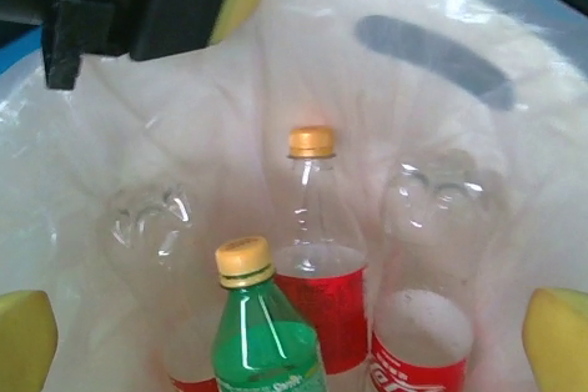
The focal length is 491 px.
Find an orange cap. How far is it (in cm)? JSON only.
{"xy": [312, 143], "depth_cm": 32.4}
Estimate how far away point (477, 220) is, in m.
0.253
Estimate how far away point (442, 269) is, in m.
0.275
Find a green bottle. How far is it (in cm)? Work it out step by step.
Location: (261, 353)
Edge pixels: (214, 344), (312, 328)
Size in the image = √((312 − 214)² + (344 − 328)²) = 99 px
True size ≈ 5.6 cm
Depth = focal length × true size / size in the image = 491 × 5.6 / 99 = 27.8 cm
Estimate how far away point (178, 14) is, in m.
0.214
